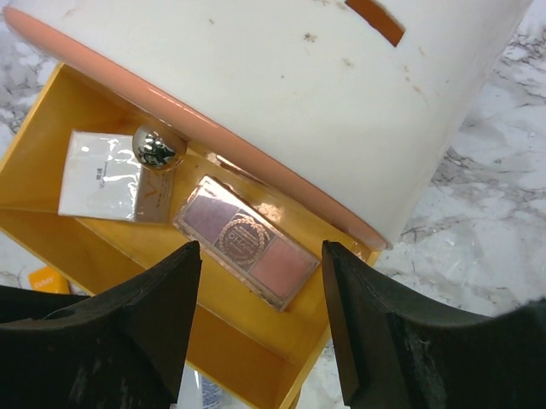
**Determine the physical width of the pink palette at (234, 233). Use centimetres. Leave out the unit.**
5

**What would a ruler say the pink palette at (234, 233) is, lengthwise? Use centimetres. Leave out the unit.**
11

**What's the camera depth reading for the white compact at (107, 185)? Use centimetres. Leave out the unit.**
22

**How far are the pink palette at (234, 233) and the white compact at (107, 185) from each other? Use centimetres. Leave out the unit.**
9

